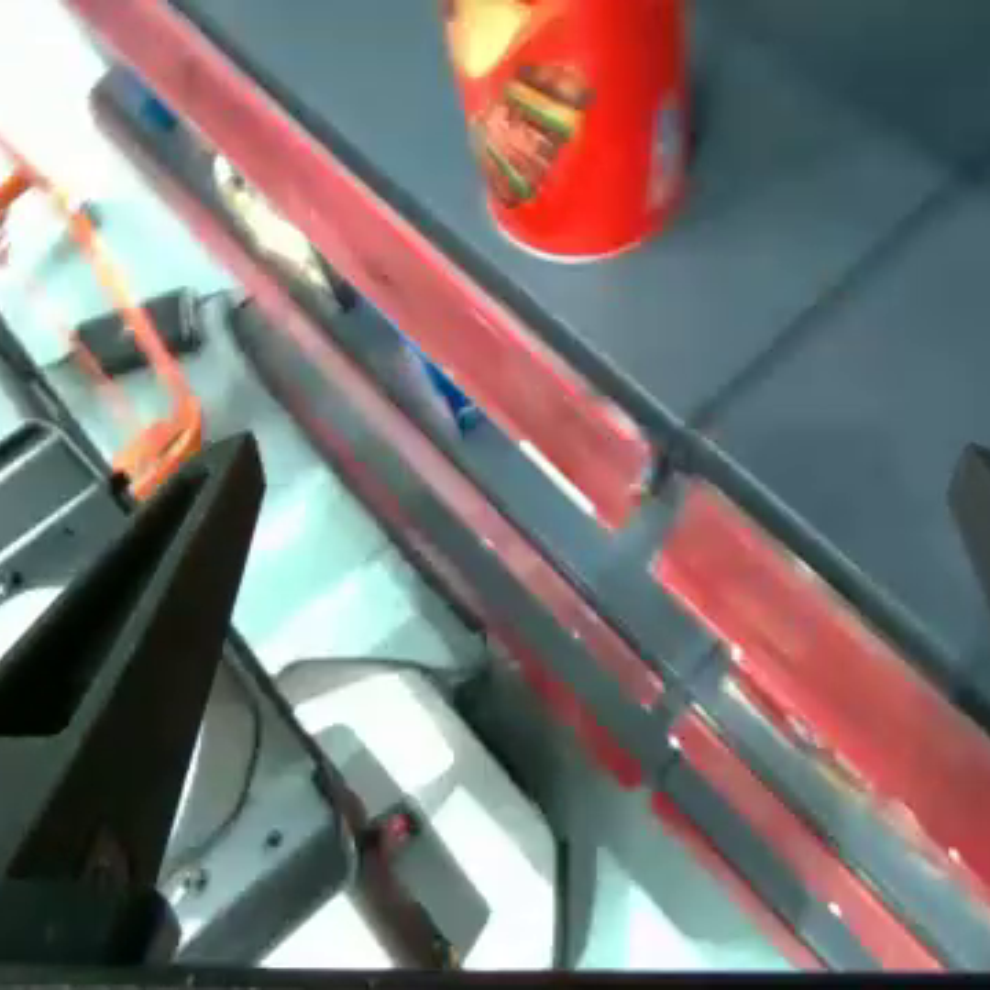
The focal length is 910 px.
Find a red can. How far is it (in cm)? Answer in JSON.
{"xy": [567, 64], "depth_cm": 22.4}
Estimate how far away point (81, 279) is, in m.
1.50
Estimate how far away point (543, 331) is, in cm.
28.9
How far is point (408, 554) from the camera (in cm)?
120.4
